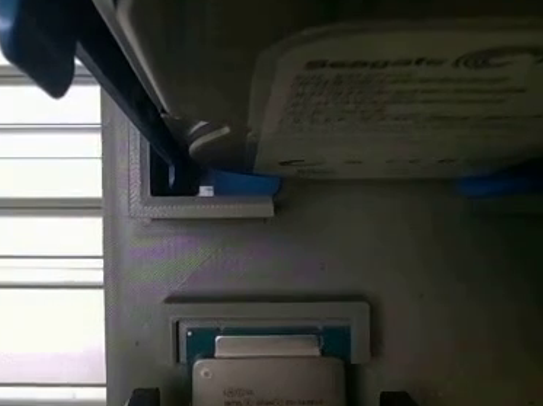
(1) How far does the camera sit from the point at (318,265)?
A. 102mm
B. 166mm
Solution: B
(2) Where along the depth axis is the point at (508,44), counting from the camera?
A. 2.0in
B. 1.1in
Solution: A
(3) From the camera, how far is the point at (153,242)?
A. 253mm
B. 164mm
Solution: B
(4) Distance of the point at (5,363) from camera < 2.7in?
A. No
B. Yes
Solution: A
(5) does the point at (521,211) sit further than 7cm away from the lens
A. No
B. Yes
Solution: B
